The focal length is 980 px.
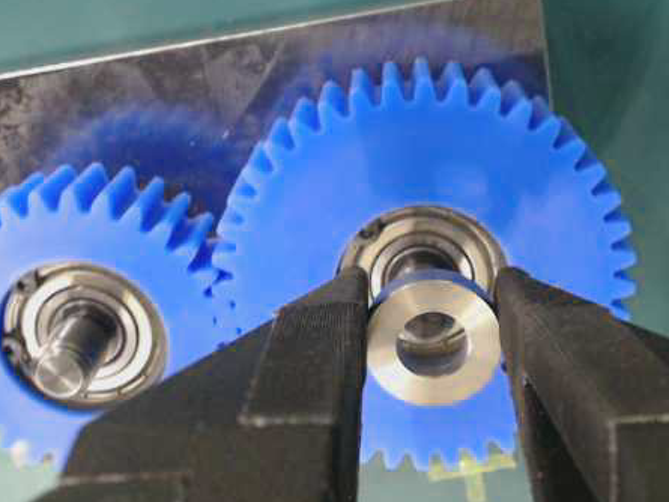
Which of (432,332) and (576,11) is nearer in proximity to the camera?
(432,332)

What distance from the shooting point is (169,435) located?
0.303 feet

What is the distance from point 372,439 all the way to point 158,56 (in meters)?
0.097

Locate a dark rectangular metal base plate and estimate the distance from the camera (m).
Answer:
[80, 105], 0.227 m

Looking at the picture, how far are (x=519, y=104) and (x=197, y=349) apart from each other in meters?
0.081

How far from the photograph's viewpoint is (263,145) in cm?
18.7

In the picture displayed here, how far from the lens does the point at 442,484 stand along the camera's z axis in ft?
0.939

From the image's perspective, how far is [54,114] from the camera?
0.228 m

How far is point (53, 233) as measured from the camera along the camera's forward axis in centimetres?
19.4

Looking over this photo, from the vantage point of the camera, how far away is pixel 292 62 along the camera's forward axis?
8.71 inches

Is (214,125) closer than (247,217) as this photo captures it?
No

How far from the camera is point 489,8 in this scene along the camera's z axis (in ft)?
0.711

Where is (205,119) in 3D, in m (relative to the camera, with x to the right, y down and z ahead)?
(-0.030, -0.030, 0.227)

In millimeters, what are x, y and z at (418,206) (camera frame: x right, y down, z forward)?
(17, -9, 192)

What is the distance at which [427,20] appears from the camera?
0.715 ft

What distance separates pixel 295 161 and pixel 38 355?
6.9 cm

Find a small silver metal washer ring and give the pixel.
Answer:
(433,334)

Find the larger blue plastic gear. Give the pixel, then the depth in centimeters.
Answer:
[427,194], 18.9 centimeters

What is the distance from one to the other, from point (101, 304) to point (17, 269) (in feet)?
0.058
